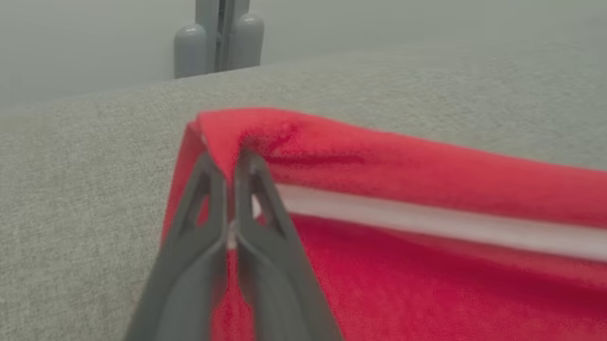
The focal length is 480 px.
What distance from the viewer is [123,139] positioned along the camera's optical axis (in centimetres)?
21.4

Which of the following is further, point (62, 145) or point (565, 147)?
point (565, 147)

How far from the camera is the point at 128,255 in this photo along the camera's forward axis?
16.9 centimetres

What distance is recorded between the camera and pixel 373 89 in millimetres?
275

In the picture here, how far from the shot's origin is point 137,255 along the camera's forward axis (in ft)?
0.557

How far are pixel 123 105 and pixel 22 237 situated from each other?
0.290ft

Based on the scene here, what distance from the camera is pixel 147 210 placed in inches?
7.30

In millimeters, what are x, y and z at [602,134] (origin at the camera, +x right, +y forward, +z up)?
(156, 270, 20)

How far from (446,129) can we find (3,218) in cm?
20.5

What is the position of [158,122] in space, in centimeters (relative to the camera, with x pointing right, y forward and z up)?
(-7.1, 22.8, 2.3)

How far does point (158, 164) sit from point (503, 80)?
216mm

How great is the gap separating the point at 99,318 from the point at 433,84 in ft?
0.718

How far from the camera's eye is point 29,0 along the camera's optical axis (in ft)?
1.271

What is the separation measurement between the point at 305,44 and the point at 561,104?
1.151 ft

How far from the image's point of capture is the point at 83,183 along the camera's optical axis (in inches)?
7.52

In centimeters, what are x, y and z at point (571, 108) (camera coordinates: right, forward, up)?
(15.0, 28.8, 3.6)

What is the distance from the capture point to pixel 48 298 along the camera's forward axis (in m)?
0.154

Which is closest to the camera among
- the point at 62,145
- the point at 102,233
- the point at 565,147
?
the point at 102,233

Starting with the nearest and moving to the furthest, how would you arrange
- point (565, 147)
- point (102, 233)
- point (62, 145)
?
point (102, 233) < point (62, 145) < point (565, 147)

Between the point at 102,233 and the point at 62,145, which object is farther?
the point at 62,145

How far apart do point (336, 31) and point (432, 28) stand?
15.2cm

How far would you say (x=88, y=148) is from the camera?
0.207 metres
